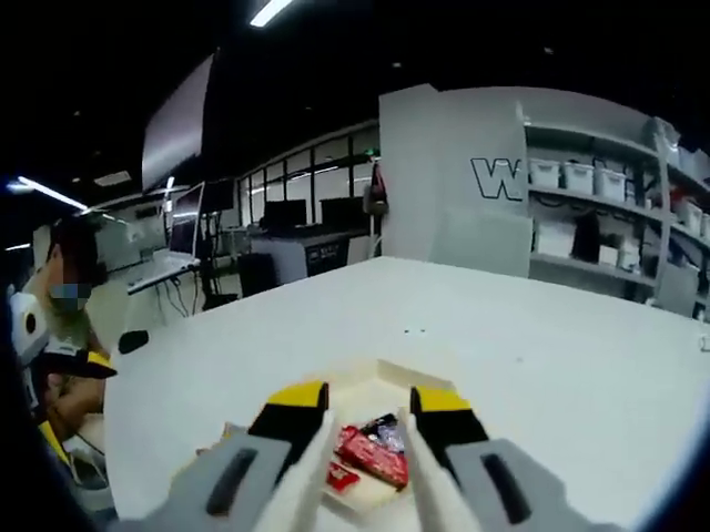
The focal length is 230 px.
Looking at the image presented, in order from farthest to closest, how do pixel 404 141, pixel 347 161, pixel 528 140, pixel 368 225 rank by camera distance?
1. pixel 347 161
2. pixel 368 225
3. pixel 404 141
4. pixel 528 140

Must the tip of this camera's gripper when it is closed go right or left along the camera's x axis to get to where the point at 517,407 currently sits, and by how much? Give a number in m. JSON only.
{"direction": "right", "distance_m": 0.196}

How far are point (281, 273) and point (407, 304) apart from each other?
2.137m

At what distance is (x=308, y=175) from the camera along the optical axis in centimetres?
408.9

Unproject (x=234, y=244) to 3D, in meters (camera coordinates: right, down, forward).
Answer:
(-2.830, -0.700, 4.374)

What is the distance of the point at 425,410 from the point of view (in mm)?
78

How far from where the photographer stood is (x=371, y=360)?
31.8 centimetres

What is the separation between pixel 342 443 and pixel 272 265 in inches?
100.63

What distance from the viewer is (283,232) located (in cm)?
270.3

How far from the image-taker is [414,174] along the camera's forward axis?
2.342 metres

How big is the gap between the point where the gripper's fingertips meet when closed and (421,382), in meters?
0.189

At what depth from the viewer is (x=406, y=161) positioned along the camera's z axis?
91.97 inches

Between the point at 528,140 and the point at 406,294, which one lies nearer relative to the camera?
the point at 406,294

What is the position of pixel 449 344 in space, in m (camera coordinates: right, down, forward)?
(0.158, 0.128, 0.407)

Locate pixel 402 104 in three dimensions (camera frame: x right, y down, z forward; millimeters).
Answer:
(414, -2012, 2138)

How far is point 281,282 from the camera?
248.9 cm

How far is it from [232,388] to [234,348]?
121 mm

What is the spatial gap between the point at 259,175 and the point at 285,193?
1.197 m

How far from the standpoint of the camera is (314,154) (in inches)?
153.06

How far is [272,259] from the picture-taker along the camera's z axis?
248.2 cm

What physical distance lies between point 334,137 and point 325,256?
2554 mm

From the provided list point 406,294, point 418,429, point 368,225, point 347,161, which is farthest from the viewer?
point 347,161

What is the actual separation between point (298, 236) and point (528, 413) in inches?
93.01

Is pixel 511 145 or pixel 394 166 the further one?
pixel 394 166

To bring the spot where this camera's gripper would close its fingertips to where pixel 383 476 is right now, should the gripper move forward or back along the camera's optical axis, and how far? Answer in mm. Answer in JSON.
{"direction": "forward", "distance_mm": 31}

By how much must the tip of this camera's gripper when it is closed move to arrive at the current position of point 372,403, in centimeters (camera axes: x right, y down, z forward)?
(-0.4, 11.1, 14.3)

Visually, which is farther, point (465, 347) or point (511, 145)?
point (511, 145)
